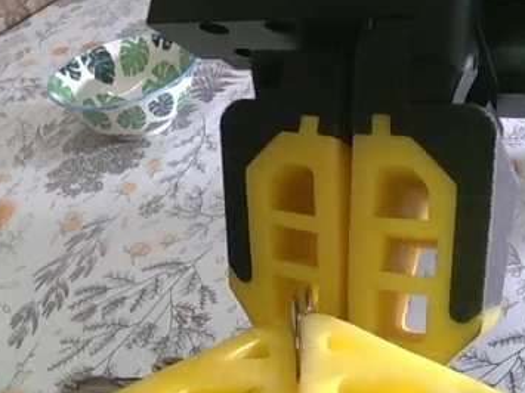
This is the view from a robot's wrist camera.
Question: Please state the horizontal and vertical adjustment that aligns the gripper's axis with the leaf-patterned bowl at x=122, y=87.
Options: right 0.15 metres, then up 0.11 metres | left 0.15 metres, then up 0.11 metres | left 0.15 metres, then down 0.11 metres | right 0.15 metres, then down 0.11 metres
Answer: left 0.15 metres, then down 0.11 metres

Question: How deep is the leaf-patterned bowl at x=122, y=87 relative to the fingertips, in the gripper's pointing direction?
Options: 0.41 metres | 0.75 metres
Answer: 0.41 metres

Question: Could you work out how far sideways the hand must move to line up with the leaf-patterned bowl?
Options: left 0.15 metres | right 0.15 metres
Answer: left 0.15 metres

